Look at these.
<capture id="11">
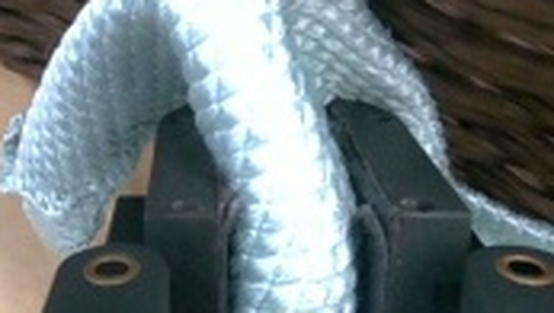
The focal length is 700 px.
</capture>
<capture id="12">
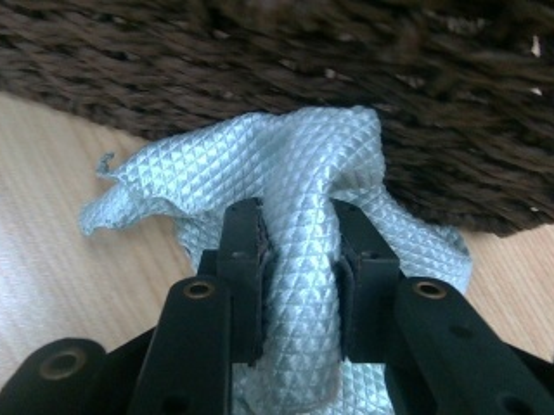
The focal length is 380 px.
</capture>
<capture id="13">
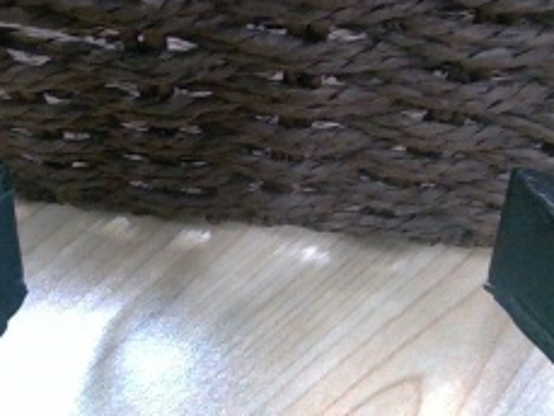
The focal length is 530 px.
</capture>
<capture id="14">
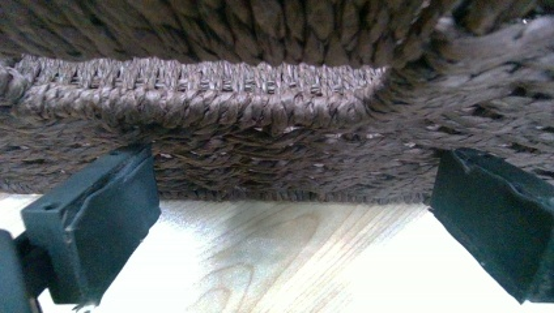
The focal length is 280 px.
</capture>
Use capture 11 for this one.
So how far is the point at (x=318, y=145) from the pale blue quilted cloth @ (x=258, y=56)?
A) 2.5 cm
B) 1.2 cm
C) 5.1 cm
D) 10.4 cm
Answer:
B) 1.2 cm
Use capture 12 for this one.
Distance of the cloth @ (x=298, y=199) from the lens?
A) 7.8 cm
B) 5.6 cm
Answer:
A) 7.8 cm
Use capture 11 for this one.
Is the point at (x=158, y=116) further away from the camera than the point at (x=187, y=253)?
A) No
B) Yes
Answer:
B) Yes
